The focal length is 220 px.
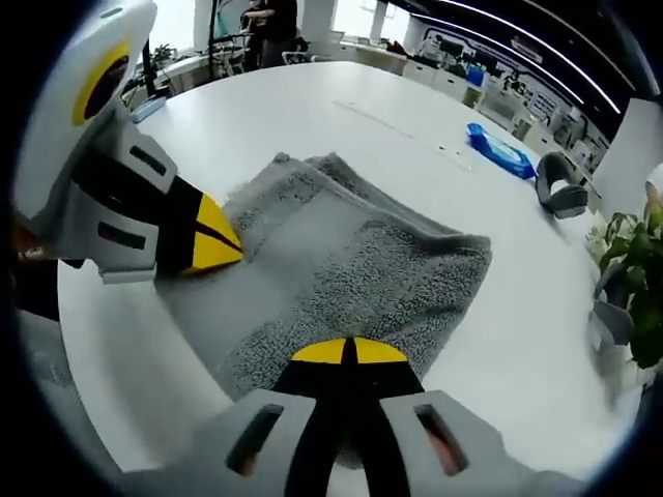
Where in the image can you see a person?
(267,26)

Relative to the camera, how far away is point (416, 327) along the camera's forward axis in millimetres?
113

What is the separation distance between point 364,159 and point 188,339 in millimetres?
253

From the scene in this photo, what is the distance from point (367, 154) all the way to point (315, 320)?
0.699 ft

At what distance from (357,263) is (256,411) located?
0.103m

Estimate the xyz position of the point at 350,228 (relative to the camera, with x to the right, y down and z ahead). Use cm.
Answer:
(0.5, -0.9, 14.9)

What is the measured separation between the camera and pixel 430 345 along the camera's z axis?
4.23 inches

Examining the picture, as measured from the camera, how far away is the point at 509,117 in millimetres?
1558

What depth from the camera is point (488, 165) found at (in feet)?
1.081

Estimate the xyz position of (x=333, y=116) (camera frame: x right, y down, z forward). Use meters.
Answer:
(-0.017, -0.208, 0.324)

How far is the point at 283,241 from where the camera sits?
0.145 m

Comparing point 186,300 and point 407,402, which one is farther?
point 186,300

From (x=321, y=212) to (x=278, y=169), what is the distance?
0.191 ft

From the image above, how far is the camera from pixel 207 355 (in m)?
0.105

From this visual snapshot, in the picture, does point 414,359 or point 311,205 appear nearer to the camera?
point 414,359

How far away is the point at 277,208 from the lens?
158mm

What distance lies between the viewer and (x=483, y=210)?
9.32 inches

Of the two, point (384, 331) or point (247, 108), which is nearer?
point (384, 331)
